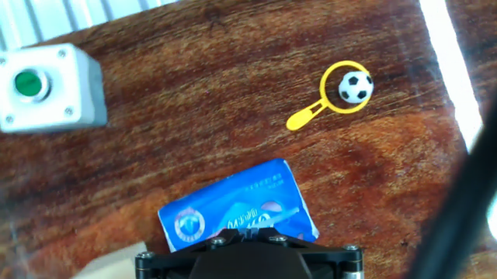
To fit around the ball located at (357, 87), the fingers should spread 35 millimeters.
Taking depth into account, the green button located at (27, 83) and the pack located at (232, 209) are 219 millimeters apart.
